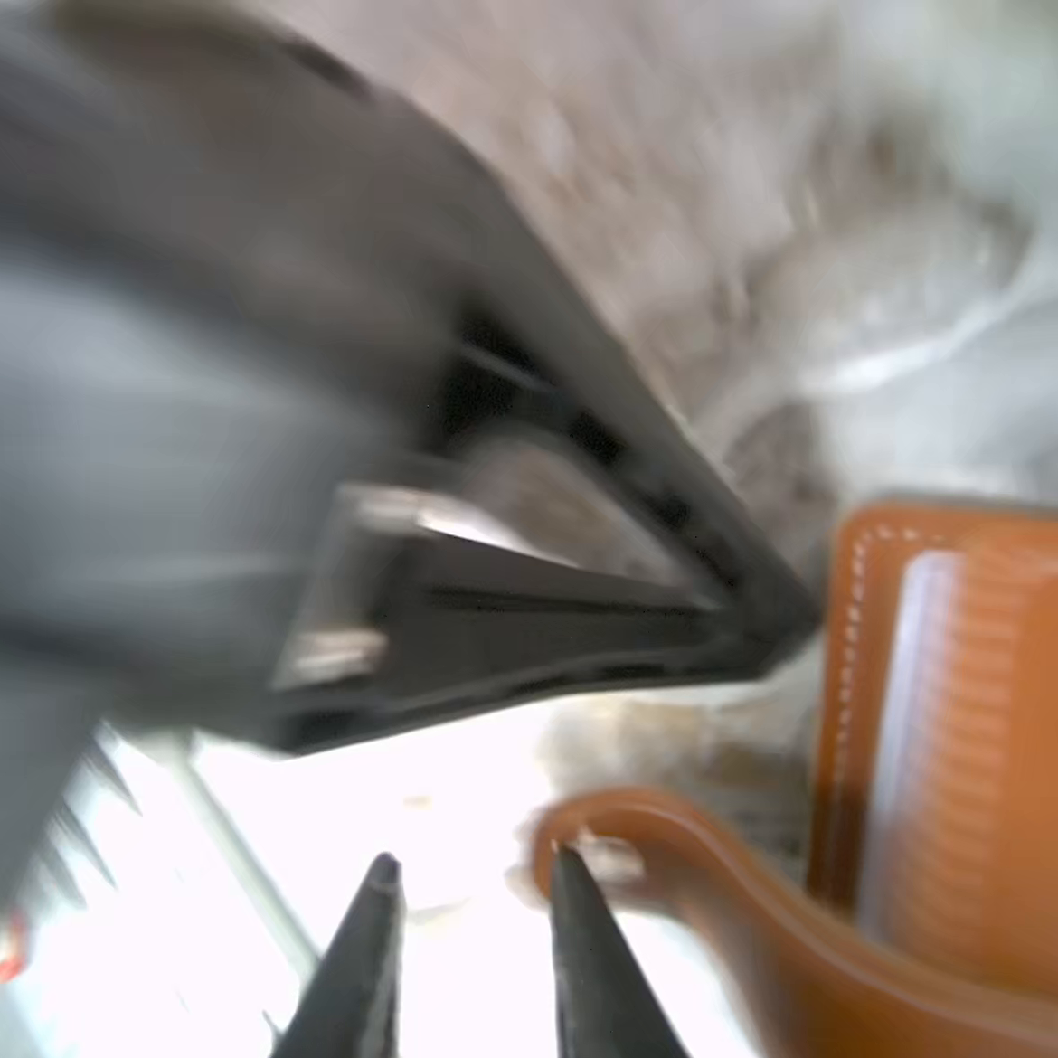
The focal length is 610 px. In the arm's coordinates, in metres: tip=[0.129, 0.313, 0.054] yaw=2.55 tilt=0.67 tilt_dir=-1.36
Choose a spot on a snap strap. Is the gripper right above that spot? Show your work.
Snap strap: at (655, 846)
Where the gripper would land: (554, 798)
Error right in the image ≈ 0.024 m
Error up in the image ≈ 0.003 m
Image right, in the arm's axes = (cos(yaw), sin(yaw)) = (cos(2.55), sin(2.55)) = (-0.830, 0.558)
Image up, in the arm's axes = (-sin(yaw), cos(yaw)) = (-0.558, -0.830)
Move = error right × image right + error up × image up = 0.024 × (-0.830, 0.558) + 0.003 × (-0.558, -0.830) = (-0.022, 0.011) m
New position = tip + move = (0.129, 0.313) + (-0.022, 0.011) = (0.107, 0.324) m
Length of the move = √((-0.022)² + 0.011²) = 0.025 m
Lined up (within 0.02 m)? 0.025 ≥ 0.02, so no
